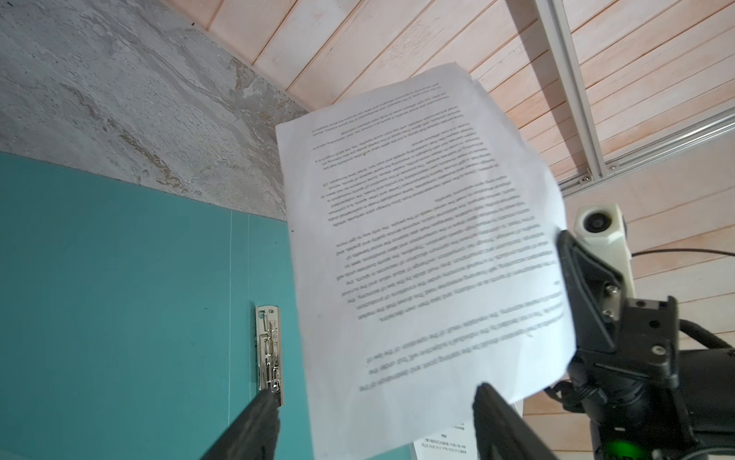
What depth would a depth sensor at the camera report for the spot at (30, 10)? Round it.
0.27 m

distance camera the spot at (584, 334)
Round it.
0.20 m

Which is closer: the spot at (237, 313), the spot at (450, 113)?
the spot at (450, 113)

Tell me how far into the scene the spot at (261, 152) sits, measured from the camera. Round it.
0.41 m

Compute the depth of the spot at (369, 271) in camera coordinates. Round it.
0.19 m

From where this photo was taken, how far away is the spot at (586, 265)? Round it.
0.21 m

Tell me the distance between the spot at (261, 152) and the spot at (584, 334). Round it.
0.40 m

